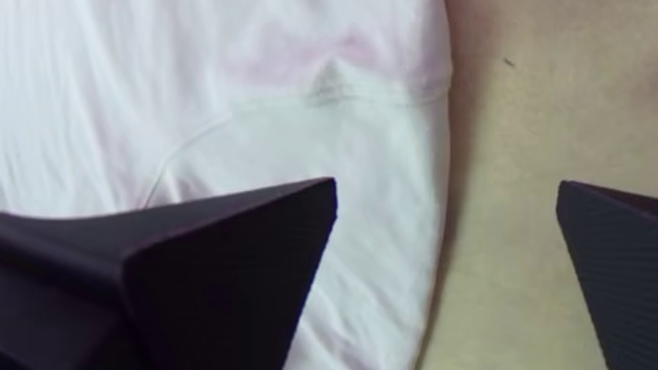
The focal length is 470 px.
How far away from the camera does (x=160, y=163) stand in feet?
0.726

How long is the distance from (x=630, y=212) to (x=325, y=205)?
2.71 inches

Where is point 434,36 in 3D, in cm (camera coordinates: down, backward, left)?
(-4.3, -12.7, -3.0)

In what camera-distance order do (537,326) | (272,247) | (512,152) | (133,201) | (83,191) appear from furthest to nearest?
(83,191) > (133,201) > (537,326) > (512,152) > (272,247)

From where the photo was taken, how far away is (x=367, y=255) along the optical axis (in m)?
0.182

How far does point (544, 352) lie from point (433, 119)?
0.367 ft

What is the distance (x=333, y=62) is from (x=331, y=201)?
0.052 meters

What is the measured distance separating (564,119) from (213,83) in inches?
5.10

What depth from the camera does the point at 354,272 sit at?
19.2 centimetres

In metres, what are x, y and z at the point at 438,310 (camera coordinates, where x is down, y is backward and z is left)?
(0.053, -0.184, -0.042)

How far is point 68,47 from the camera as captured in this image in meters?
0.227

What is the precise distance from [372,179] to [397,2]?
6.2cm

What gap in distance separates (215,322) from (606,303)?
76mm

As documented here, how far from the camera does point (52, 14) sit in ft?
0.739

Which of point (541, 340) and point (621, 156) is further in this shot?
point (541, 340)

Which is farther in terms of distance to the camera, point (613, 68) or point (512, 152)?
point (512, 152)

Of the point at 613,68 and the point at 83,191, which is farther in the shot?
the point at 83,191

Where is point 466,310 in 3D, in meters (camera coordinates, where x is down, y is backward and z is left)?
(0.052, -0.178, -0.051)

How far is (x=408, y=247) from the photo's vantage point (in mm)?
172

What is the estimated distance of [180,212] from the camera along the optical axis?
7.8 centimetres

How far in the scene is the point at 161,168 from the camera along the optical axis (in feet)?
0.729

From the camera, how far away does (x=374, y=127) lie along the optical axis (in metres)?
0.152

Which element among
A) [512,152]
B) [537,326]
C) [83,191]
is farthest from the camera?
[83,191]
